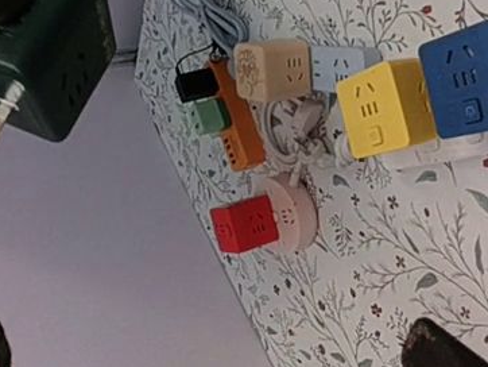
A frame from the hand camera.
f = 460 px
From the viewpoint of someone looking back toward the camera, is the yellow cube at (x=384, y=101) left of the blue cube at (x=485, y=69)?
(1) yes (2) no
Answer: (2)
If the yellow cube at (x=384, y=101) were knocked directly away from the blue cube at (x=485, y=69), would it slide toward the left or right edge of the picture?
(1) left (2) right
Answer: (1)
